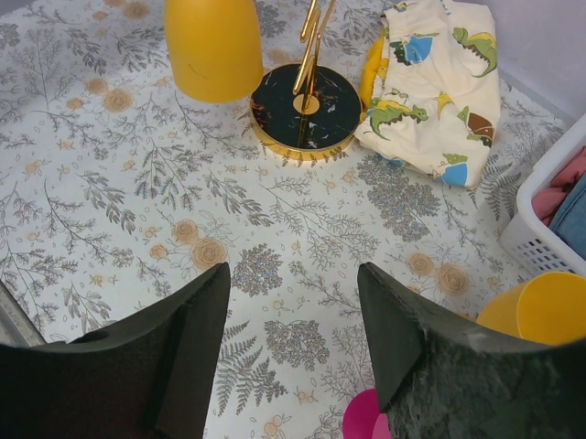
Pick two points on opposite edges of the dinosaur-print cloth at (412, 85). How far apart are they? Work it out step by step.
Real span ≈ 18.8 cm
Endpoints: (363, 77), (499, 101)
Span in pixels = sqrt((499 - 363)^2 + (101 - 77)^2) = 138 px
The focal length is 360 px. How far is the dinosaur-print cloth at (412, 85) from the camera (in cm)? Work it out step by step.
Distance from the camera = focal length * real span / span in pixels = 360 * 18.8 / 138 = 49.0 cm
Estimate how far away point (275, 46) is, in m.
0.550
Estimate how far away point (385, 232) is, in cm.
44.1
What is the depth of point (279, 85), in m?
0.493
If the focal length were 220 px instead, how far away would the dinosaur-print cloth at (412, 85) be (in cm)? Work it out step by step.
Distance from the camera = focal length * real span / span in pixels = 220 * 18.8 / 138 = 30.0 cm
